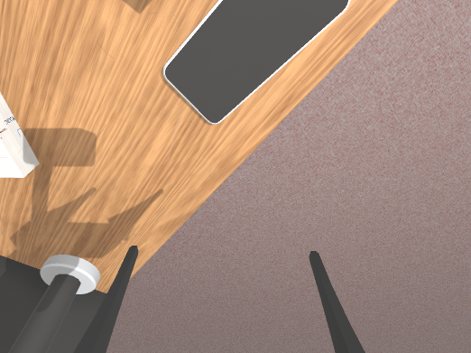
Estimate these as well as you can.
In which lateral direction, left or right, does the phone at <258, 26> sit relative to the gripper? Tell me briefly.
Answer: Hmm, right.
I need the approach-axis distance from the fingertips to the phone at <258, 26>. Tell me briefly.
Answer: Still 6.6 inches.
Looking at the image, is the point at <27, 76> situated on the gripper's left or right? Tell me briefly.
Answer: Left, judging by the image.
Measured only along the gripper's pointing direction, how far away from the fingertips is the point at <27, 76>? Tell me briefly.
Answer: About 7.0 inches.
